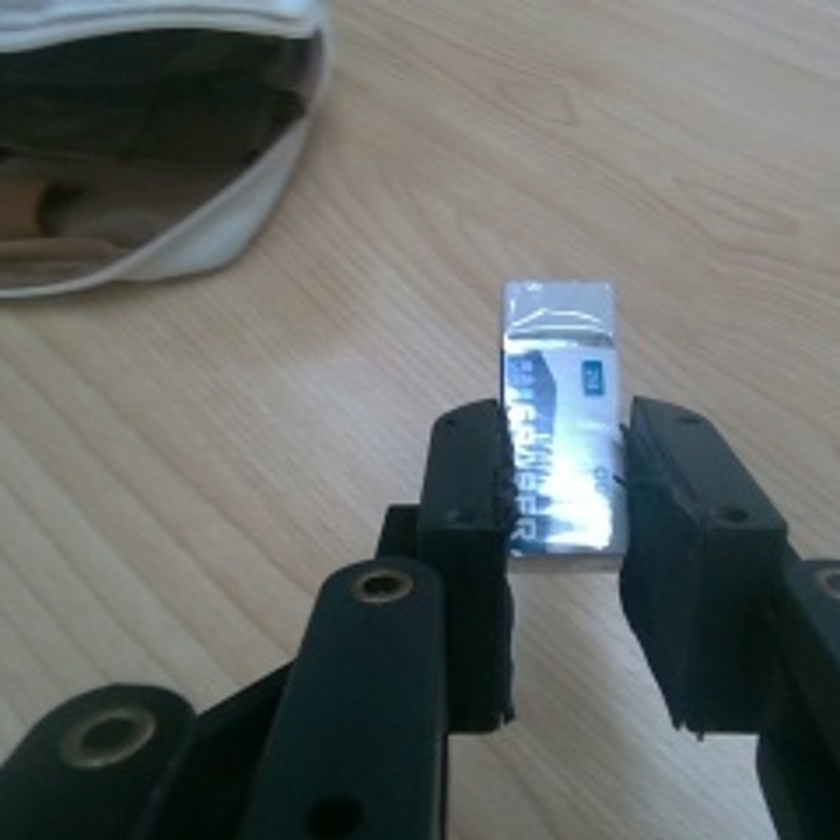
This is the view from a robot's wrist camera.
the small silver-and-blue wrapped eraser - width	1.4 centimeters
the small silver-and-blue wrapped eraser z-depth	9.2 centimeters
